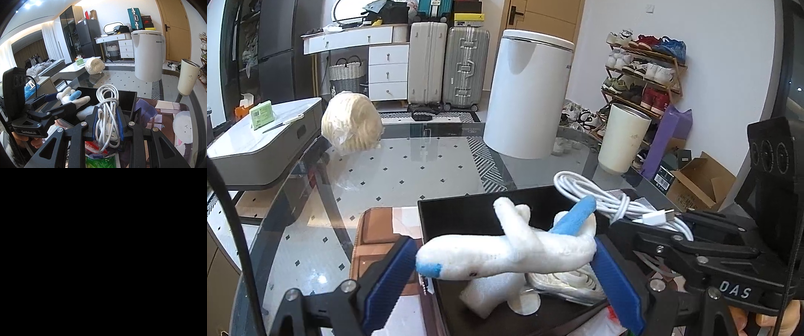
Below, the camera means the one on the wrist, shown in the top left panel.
What's the 3D distance the spot at pixel x=135, y=123 to the white AUX appliance near x=147, y=55?
(a) 170 mm
(b) 282 mm
(c) 775 mm
(d) 468 mm
-> b
Can you tell how far the white AUX appliance near x=147, y=55 is from the camera?
(a) 150 mm
(b) 461 mm
(c) 263 mm
-> c
Compute the depth of the spot at pixel x=167, y=57 in camera coordinates.
(a) 1676 mm
(b) 2535 mm
-> a
I need to know: is the spot at pixel x=52, y=117 nearer the camera than the spot at pixel x=77, y=95 is?
(a) No
(b) Yes
-> b
